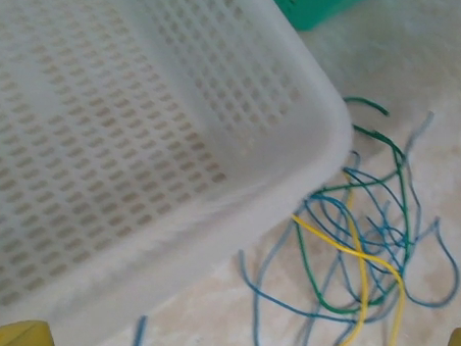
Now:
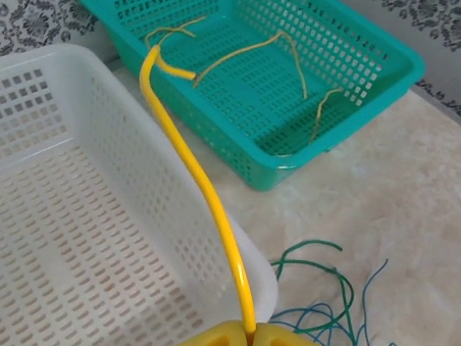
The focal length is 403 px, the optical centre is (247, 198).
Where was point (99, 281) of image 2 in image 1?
[95, 112]
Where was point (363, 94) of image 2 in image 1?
out of view
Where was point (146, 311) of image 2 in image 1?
[156, 157]
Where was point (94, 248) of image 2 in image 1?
[87, 70]
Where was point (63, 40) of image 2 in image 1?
out of view
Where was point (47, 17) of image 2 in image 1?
out of view
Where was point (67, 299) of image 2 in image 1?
[54, 131]
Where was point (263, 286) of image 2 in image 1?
[335, 127]
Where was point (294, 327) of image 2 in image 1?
[329, 194]
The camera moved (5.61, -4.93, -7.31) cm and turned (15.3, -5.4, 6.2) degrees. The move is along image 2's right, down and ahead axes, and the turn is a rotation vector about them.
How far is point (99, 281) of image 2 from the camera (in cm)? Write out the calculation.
Match in image 1: (95, 112)
Lens distortion: small
Without the rotation = (95, 112) rotated by (-15.3, 5.4, -6.2) degrees = (137, 236)
Shift in y = 236 − 281 = -45 px
Pixels from centre = 236 − 198 = 38 px
Depth = (focal length × move down − pixels from centre × move ahead) / shift = (403 × (-4.93) − 38 × (-7.31)) / (-45) = (-1986.79 − (-277.78)) / (-45) = -1709.01 / (-45) = 38.0 cm
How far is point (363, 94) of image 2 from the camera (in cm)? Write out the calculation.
Match in image 1: out of view, so can't triangulate
Depth ≈ 52.3 cm
